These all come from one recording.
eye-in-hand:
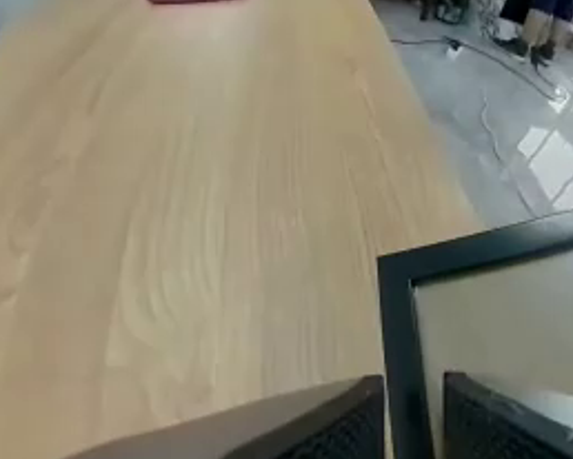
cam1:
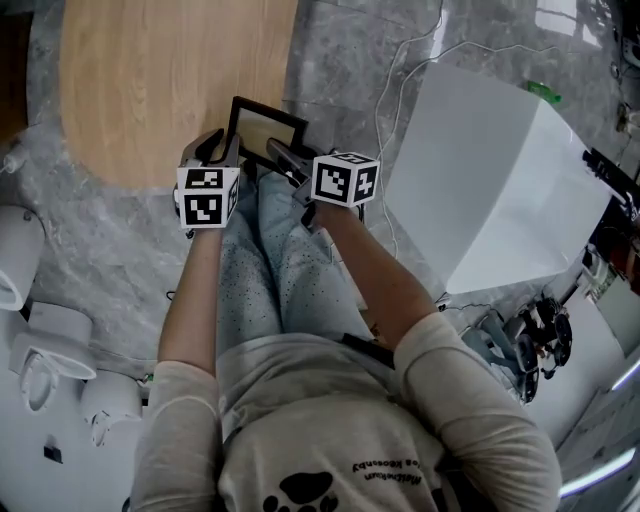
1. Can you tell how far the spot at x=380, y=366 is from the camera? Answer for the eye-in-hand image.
14.6 centimeters
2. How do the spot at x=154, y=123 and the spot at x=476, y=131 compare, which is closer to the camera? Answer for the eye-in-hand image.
The spot at x=154, y=123
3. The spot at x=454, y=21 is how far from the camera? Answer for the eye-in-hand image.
183.8 centimeters
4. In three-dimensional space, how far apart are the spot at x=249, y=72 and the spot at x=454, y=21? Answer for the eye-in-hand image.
229.6 centimeters
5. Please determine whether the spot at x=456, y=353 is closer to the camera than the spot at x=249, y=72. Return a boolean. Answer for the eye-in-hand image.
True
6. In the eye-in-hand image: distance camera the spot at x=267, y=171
22.0 centimeters
